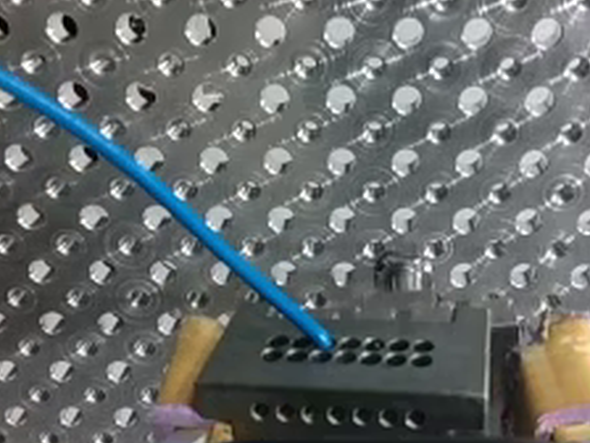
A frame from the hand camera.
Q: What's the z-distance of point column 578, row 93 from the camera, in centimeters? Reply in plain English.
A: In this image, the depth of point column 578, row 93 is roughly 23.0 cm.
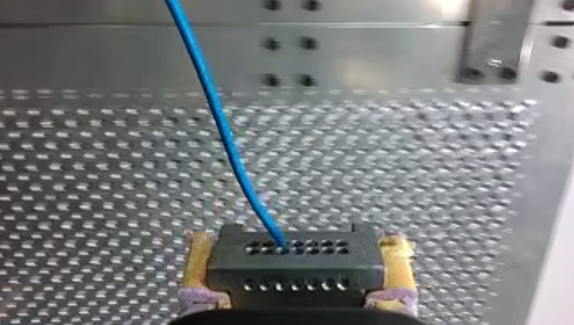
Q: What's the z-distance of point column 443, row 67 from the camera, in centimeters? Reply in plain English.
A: In this image, the depth of point column 443, row 67 is roughly 41.9 cm.
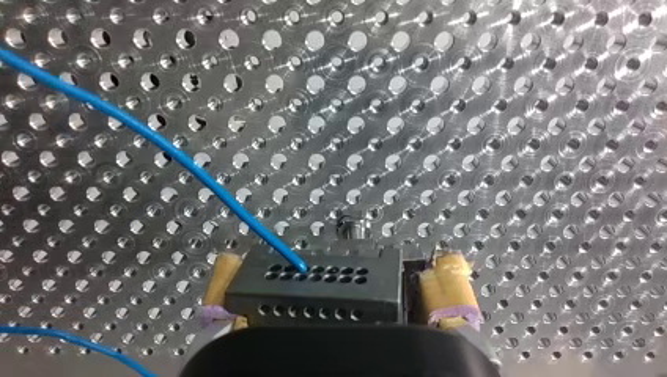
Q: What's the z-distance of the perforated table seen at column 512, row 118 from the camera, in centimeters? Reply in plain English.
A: In this image, the depth of the perforated table seen at column 512, row 118 is roughly 23.6 cm.
